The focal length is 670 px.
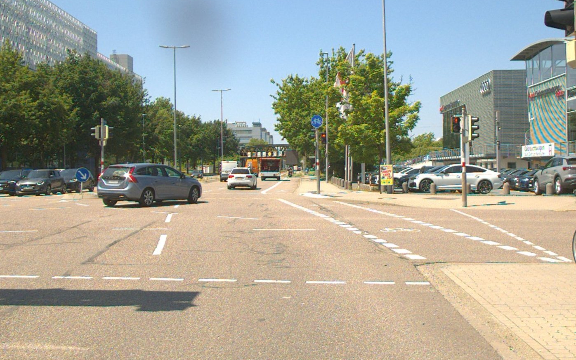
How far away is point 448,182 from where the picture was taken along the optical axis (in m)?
32.2

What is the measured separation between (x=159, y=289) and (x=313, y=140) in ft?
165

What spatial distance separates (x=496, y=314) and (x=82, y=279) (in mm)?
5108

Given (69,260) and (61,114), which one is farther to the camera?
(61,114)

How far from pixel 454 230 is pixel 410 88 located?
64.1 feet

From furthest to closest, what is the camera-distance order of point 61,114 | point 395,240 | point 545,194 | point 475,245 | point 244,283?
1. point 61,114
2. point 545,194
3. point 395,240
4. point 475,245
5. point 244,283

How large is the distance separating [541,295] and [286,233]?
718 cm

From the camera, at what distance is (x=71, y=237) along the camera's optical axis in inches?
529

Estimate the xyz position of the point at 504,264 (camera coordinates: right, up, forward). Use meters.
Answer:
(3.17, -1.19, 9.70)

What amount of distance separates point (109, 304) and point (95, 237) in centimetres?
652

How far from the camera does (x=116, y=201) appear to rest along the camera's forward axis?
23333mm

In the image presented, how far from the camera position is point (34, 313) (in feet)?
22.0

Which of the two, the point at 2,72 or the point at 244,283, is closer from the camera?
the point at 244,283

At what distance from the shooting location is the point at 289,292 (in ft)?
25.6

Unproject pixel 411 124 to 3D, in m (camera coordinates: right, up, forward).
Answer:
(6.09, 2.60, 32.39)

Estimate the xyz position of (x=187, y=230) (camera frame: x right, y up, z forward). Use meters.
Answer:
(-2.19, -1.05, 14.68)

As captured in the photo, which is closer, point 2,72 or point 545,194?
point 545,194

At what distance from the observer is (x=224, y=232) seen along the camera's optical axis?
47.0ft

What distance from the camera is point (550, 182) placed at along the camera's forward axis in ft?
84.6

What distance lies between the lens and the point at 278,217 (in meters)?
18.0

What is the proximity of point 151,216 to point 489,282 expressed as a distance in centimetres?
1223

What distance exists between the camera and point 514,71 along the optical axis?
7437 cm

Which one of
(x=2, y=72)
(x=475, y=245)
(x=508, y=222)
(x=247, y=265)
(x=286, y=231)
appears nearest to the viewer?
(x=247, y=265)
